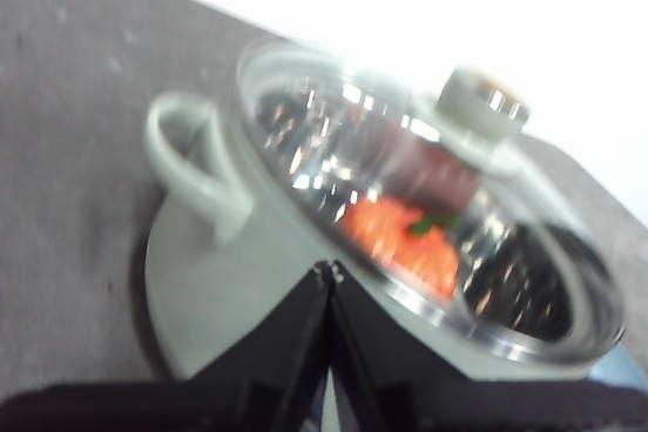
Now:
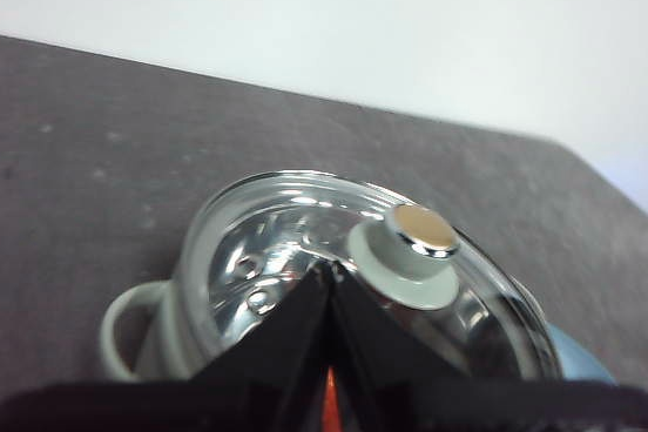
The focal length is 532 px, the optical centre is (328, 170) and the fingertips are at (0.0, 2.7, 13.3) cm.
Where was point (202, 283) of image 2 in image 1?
[253, 109]
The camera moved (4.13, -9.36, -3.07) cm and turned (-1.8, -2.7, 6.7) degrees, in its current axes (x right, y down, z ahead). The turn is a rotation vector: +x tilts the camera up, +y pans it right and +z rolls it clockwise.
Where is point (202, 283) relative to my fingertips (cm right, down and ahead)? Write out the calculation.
In image 1: (253, 109)
Lens distortion: small
Without the rotation = (253, 109) rotated by (1.8, 2.7, -6.7) degrees = (271, 100)
Disparity in y = 100 - 283 = -183 px
Pixels from centre = 100 - 170 = -70 px
Depth = (focal length × move down - pixels from centre × move ahead) / disparity = (532 × (-9.36) - (-70) × (-3.07)) / (-183) = (-4979.52 - 214.9) / (-183) = -5194.42 / (-183) = 28.4 cm
Right of the camera = (x - centre x) × depth / focal length = (202 - 328) × 28.4 / 532 = -6.7 cm
Down from the camera = (y - centre y) × depth / focal length = (283 - 170) × 28.4 / 532 = 6.0 cm
From the fingertips = (right, down, depth) - fingertips = (-6.7, 6.0, 28.4) - (0.0, 2.7, 13.3) = (-6.7, 3.3, 15.1) cm
Between the fingers? no
